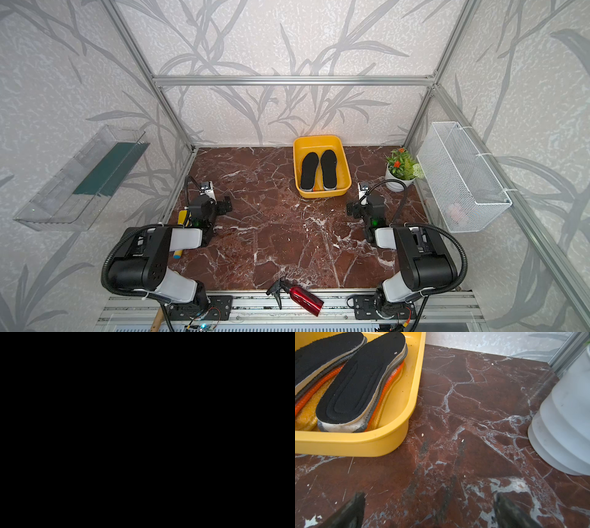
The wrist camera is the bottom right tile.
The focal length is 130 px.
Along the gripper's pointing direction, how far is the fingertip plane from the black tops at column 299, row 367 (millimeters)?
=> 147mm more.
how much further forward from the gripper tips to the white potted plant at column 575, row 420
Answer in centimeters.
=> It's 6.1cm.
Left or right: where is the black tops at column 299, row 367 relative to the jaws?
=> Pretty sure it's left.
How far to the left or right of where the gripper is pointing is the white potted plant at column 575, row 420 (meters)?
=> Close to 0.154m right.
